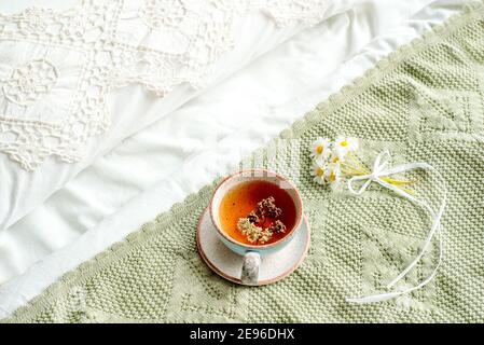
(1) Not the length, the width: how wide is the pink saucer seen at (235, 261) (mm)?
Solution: about 132 mm
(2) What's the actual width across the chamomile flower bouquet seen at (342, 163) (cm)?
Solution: about 7.1 cm
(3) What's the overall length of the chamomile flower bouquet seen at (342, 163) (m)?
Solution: about 0.142 m
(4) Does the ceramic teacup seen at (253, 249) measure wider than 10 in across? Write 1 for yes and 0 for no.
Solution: 0
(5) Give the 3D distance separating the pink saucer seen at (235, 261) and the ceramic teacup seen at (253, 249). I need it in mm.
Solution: about 51 mm
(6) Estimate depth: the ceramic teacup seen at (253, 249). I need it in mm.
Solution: about 1117 mm
